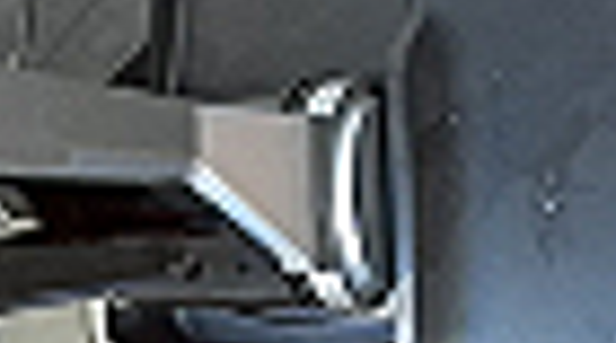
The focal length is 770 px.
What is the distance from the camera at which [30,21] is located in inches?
23.32

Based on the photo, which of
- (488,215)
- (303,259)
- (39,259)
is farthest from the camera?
(488,215)

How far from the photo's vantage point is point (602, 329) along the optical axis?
1.288 ft

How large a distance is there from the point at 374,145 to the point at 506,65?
0.306 feet

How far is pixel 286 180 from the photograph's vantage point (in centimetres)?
34.5

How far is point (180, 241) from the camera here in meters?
0.307

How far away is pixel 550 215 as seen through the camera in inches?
16.20

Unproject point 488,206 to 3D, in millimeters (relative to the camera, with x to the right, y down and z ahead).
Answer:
(98, 19, 425)

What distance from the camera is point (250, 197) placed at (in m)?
0.324

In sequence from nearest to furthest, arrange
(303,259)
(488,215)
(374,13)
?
(303,259), (488,215), (374,13)

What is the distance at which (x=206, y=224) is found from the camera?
1.098ft

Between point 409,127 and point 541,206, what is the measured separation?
0.284ft

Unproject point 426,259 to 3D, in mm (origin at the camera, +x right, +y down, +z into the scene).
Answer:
(66, 49, 434)

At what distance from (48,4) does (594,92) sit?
15.91 inches

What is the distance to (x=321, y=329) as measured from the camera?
1.605 ft

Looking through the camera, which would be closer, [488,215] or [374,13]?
[488,215]

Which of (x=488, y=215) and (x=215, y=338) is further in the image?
(x=215, y=338)

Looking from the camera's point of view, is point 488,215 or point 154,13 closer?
point 488,215

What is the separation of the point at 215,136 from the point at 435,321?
7.35 inches

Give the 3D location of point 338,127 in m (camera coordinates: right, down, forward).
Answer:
(0.015, -0.022, 0.379)

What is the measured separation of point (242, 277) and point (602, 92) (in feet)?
0.704

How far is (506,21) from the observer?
1.434 ft

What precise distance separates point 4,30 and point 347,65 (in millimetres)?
293
